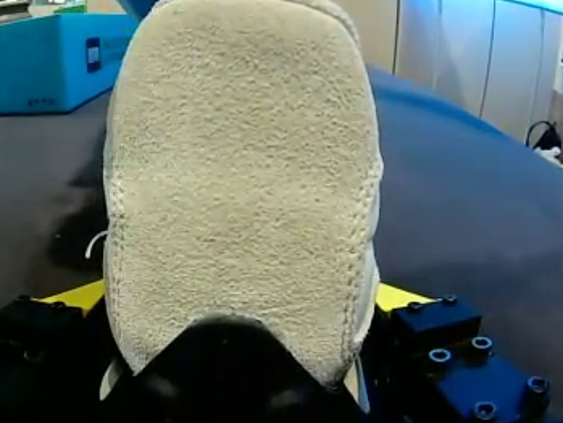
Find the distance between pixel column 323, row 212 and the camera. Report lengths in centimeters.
roughly 7.6 centimeters
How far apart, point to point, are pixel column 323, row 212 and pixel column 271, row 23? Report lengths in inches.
roughly 1.7 inches
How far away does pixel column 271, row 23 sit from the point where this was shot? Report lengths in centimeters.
roughly 6.7 centimeters
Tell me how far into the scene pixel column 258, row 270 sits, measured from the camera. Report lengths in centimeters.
roughly 7.6 centimeters
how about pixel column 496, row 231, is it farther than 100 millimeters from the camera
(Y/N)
Y
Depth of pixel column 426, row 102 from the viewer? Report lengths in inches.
roughly 21.9 inches
